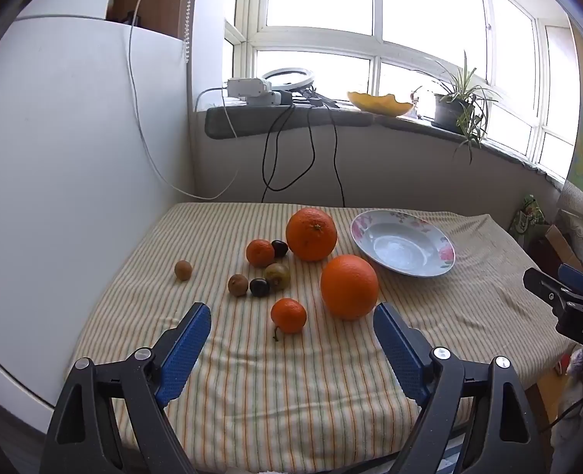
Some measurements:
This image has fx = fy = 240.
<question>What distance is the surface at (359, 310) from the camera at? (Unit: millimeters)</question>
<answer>227 mm</answer>
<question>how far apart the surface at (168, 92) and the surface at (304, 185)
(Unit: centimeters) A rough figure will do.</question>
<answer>41 cm</answer>
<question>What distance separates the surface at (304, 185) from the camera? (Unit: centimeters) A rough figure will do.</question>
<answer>61 cm</answer>
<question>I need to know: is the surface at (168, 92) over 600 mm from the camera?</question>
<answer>No</answer>
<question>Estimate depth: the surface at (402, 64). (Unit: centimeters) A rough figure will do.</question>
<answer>98 cm</answer>
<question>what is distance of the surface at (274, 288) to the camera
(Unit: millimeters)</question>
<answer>287 mm</answer>
